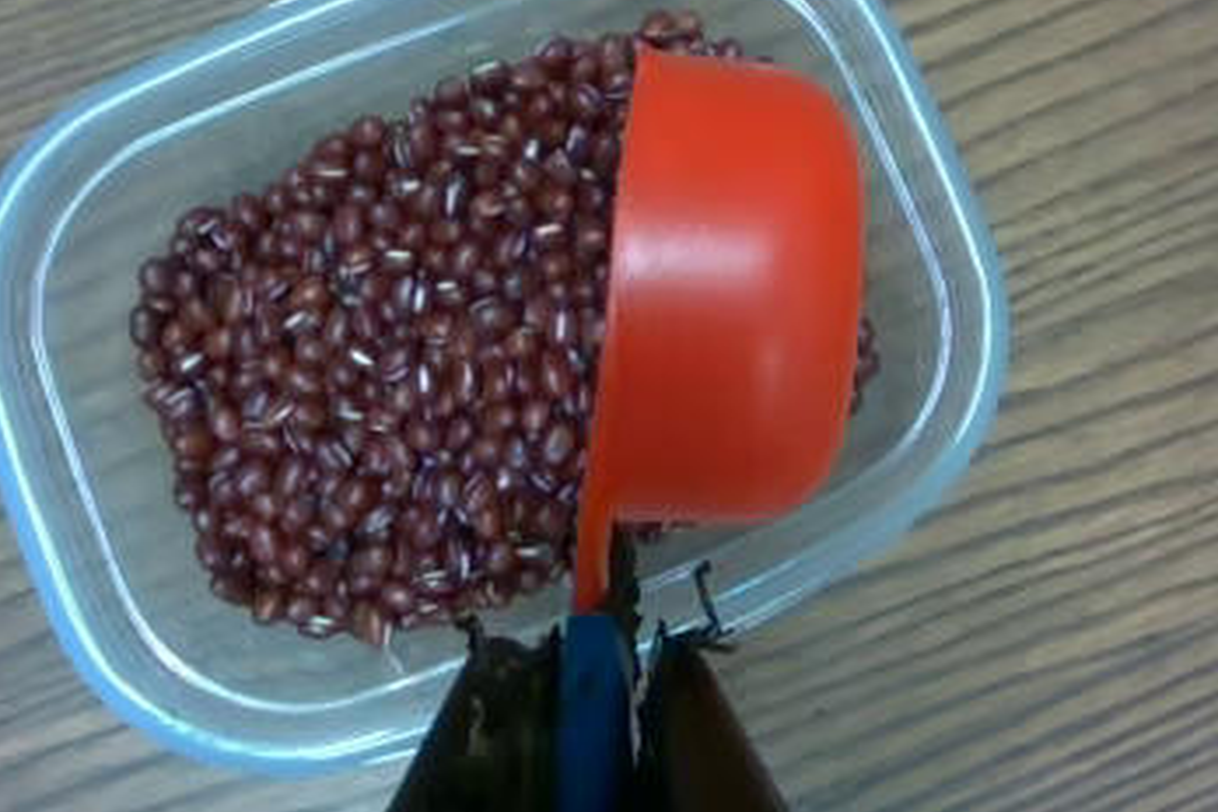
**What does the orange scoop at pixel column 722, row 386 measure across? [centimetres] Answer in JSON.**
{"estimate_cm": 2.7}

**From the camera's point of view, which is nearer: the bowl at pixel column 271, row 701 or the orange scoop at pixel column 722, row 386? Answer in JSON.**
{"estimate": "orange scoop"}

**Length of the orange scoop at pixel column 722, row 386? [centimetres] Answer in JSON.**
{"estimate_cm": 5.3}

